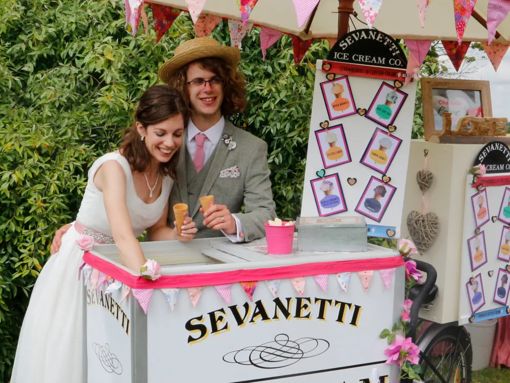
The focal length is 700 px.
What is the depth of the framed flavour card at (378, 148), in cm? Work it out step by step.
Edges: (391, 134), (373, 169)
Actual size ≈ 19.6 cm
Size in pixels = √((391 - 373)² + (169 - 134)²) = 39 px
Distance = focal length × actual size / size in pixels = 700 × 19.6 / 39 = 351.8 cm
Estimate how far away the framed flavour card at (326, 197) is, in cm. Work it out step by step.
Edges: (324, 176), (334, 214)
Actual size ≈ 20.2 cm
Size in pixels = √((334 - 324)² + (214 - 176)²) = 39 px
Distance = focal length × actual size / size in pixels = 700 × 20.2 / 39 = 362.6 cm
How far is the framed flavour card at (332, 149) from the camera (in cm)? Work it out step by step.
Edges: (327, 127), (337, 165)
Actual size ≈ 19.9 cm
Size in pixels = √((337 - 327)² + (165 - 127)²) = 39 px
Distance = focal length × actual size / size in pixels = 700 × 19.9 / 39 = 357.2 cm
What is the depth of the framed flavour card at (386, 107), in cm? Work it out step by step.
Edges: (395, 88), (376, 123)
Actual size ≈ 19.5 cm
Size in pixels = √((395 - 376)² + (123 - 88)²) = 40 px
Distance = focal length × actual size / size in pixels = 700 × 19.5 / 40 = 341.2 cm
